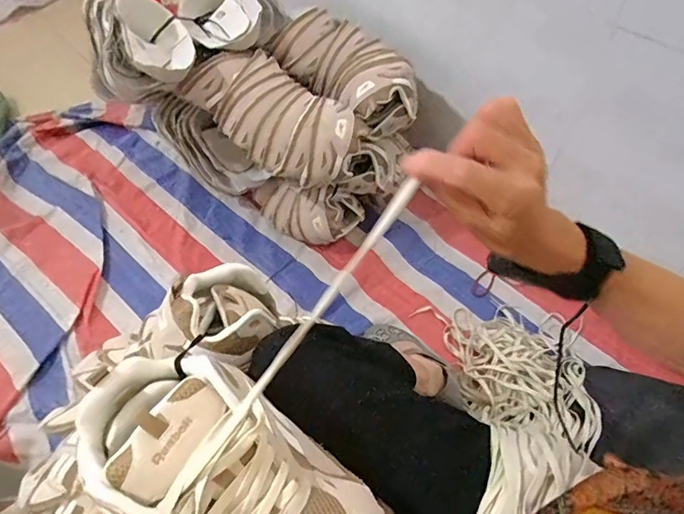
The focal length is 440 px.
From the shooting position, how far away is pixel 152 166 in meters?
1.144

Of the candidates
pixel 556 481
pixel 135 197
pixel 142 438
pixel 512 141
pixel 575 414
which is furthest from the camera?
pixel 135 197

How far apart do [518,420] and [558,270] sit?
47.7cm

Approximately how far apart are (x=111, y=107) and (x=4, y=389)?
29.09 inches

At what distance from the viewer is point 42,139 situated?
118.4 centimetres

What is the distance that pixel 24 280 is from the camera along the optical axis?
37.36 inches

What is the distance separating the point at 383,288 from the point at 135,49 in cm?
65.3

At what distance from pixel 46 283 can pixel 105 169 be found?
33.2 centimetres

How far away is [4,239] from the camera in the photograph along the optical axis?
1004 mm

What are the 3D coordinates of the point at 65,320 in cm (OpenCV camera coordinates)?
(-54.3, 12.5, 88.9)

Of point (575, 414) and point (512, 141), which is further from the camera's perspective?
point (575, 414)

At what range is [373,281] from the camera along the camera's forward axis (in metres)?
0.895

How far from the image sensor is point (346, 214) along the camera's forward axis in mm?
956

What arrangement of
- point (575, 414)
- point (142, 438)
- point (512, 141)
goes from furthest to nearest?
point (575, 414), point (142, 438), point (512, 141)

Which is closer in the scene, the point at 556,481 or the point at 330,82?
the point at 556,481

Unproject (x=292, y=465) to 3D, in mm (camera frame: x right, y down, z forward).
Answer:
(-38, 162, 342)

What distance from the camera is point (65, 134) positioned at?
3.944 feet

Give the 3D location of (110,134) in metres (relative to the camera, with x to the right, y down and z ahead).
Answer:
(-0.617, -0.326, 1.200)

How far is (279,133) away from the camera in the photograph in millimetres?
783

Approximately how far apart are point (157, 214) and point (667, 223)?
1.084 m

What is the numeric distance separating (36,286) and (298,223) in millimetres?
563

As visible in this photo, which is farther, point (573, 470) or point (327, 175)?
point (327, 175)

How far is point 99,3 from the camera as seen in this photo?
830 mm
